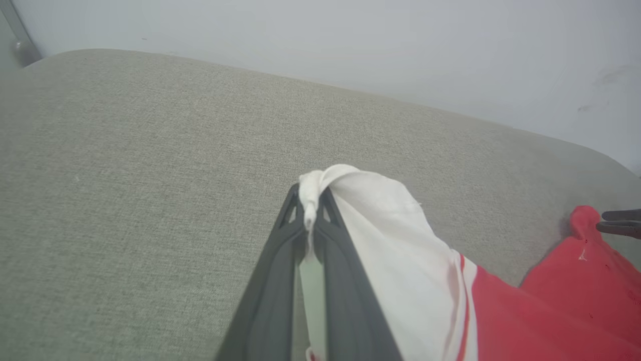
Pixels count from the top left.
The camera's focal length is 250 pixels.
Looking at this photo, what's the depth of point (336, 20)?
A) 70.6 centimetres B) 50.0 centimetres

B

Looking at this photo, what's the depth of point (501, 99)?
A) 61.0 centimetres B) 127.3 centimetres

A

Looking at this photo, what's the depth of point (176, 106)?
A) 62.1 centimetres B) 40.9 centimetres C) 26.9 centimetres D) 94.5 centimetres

C

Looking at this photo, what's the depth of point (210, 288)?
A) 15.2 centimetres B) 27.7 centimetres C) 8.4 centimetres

A

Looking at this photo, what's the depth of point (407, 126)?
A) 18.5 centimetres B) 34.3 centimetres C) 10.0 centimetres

B

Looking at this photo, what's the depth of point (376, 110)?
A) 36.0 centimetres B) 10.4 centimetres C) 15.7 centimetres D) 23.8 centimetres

A

